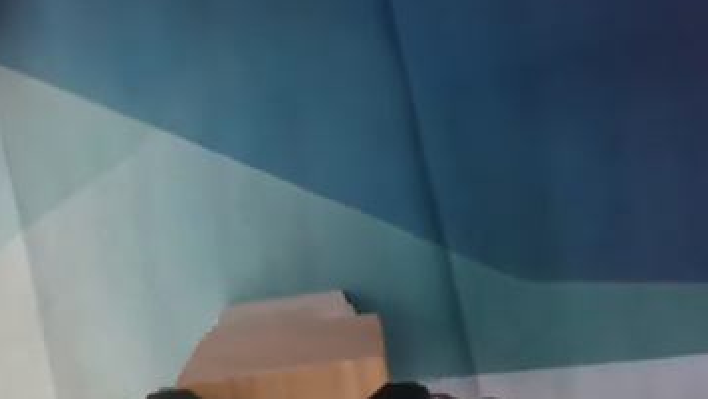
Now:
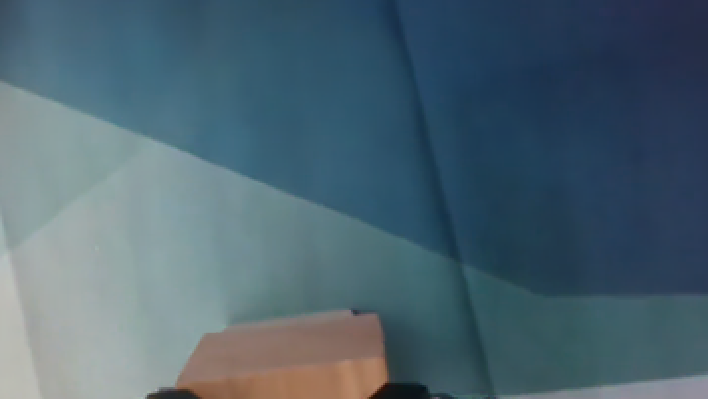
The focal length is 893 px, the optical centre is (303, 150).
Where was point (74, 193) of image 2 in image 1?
[83, 178]
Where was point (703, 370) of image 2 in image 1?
[673, 353]
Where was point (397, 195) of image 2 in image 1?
[388, 185]
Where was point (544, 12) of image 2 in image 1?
[529, 14]
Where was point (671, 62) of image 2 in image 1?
[648, 63]
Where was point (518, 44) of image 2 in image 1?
[504, 44]
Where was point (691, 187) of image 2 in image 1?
[665, 181]
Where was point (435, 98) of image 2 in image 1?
[425, 93]
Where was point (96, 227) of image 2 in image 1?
[103, 210]
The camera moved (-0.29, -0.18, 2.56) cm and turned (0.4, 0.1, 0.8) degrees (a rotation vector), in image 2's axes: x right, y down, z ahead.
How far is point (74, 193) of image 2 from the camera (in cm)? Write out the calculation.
In image 1: (83, 178)
Lens distortion: small
Corrected for the turn = (83, 178) rotated by (-0.4, -0.1, -0.8) degrees = (82, 187)
Parallax in x = 82 − 74 = 8 px, too small to triangulate
Depth by eye ≈ 42.6 cm
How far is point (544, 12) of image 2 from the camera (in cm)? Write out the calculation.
In image 1: (529, 14)
Lens distortion: small
Corrected for the turn = (529, 14) rotated by (-0.4, -0.1, -0.8) degrees = (525, 17)
Parallax in x = 525 − 544 = -19 px
Pixels from centre = 525 − 303 = 222 px
Depth = (focal length × move right − pixels from centre × move ahead) ÷ parallax = (893 × (-0.29) − 222 × 2.56) ÷ (-19) = (-258.97 − 568.32) ÷ (-19) = -827.29 ÷ (-19) = 43.5 cm
